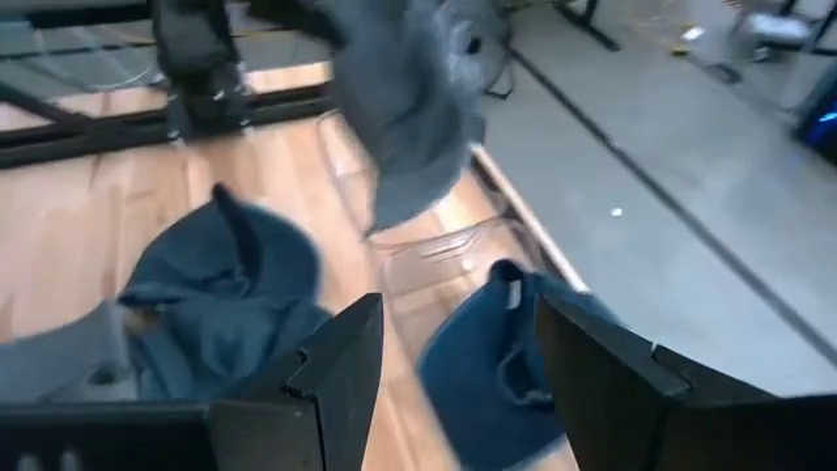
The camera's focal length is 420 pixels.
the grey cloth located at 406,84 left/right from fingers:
left 27mm
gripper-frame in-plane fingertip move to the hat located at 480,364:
right 45mm, down 217mm
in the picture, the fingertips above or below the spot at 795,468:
above
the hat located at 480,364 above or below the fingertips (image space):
below
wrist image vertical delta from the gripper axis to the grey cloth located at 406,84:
up 51mm
